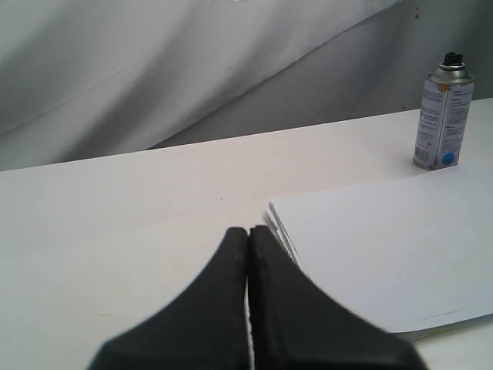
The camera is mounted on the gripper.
Horizontally, the paper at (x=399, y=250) is offset from the gripper to the right.
Ignoring sideways offset, the paper is ahead of the fingertips along the approach axis by 9.8 inches.
